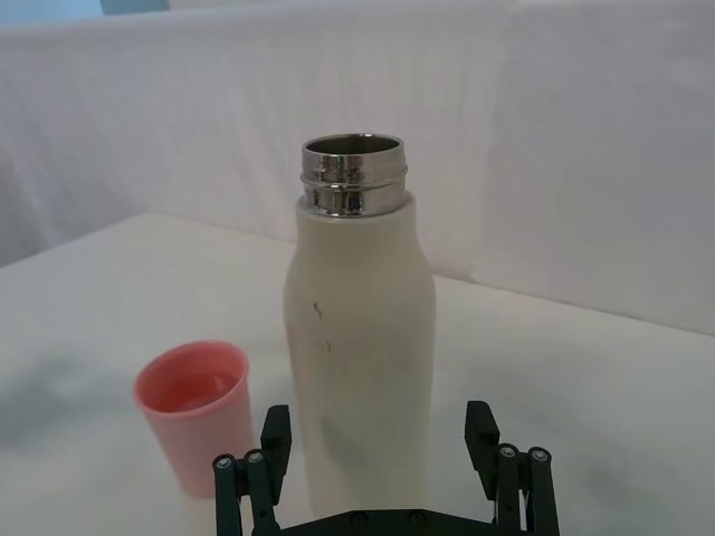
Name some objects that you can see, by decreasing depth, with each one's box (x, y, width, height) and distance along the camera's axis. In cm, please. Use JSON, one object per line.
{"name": "pink plastic cup", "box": [133, 341, 121, 157], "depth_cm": 29.9}
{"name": "white metal bottle", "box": [284, 134, 151, 382], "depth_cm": 16.3}

